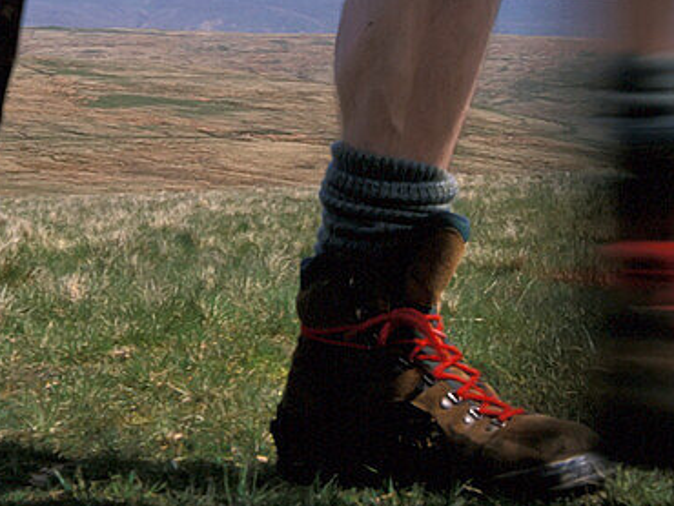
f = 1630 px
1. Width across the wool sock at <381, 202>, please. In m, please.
0.08 meters.
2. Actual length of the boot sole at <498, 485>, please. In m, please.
0.29 meters.
